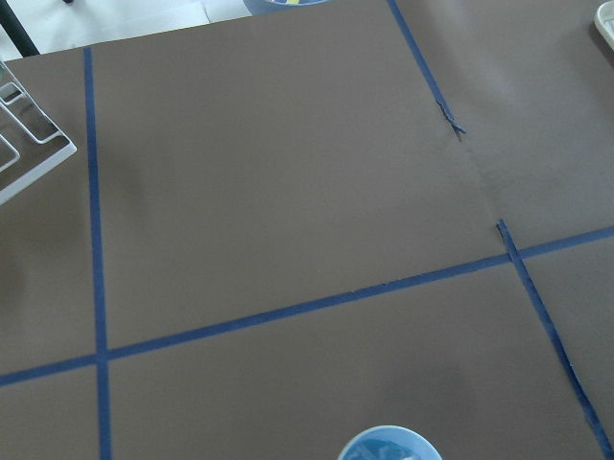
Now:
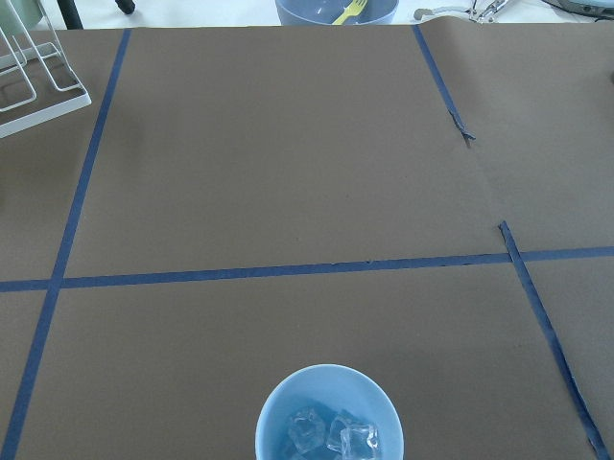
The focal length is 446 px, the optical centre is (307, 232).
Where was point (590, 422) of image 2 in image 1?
[589, 403]
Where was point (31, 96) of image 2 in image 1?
[13, 156]
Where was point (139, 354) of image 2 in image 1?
[199, 411]
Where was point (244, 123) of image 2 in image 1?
[236, 148]
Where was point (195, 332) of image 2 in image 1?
[243, 382]
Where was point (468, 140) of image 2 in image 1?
[459, 133]
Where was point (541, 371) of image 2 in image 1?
[545, 364]
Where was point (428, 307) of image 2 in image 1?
[443, 320]
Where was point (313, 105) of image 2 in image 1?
[300, 115]
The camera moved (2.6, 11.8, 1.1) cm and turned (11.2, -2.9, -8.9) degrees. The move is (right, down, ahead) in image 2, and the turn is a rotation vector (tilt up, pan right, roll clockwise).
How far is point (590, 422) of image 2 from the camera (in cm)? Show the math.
Match in image 1: (589, 403)
Lens distortion: small
Corrected for the turn = (589, 403) rotated by (-11.2, 2.9, 8.9) degrees = (615, 573)
Shift in y = 573 - 422 = 151 px
Pixels from centre = 573 - 232 = 341 px
Depth = (focal length × move down - pixels from centre × move ahead) / shift = (446 × 11.8 - 341 × 1.1) / 151 = (5262.8 - 375.1) / 151 = 4887.7 / 151 = 32.4 cm
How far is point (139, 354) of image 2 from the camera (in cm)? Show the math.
Match in image 1: (199, 411)
Lens distortion: small
Corrected for the turn = (199, 411) rotated by (-11.2, 2.9, 8.9) degrees = (177, 499)
Shift in y = 499 - 354 = 145 px
Pixels from centre = 499 - 232 = 267 px
Depth = (focal length × move down - pixels from centre × move ahead) / shift = (446 × 11.8 - 267 × 1.1) / 145 = (5262.8 - 293.7) / 145 = 4969.1 / 145 = 34.3 cm
